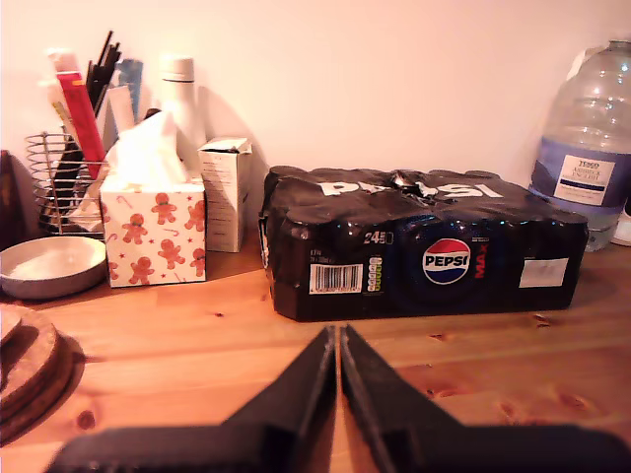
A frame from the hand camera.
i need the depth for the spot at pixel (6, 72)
58.9 cm
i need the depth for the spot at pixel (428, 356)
46.8 cm
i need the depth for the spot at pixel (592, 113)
69.4 cm
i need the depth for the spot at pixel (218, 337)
46.9 cm
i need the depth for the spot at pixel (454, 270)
52.2 cm
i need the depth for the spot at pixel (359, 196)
56.1 cm
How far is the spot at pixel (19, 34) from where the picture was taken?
57.4 cm
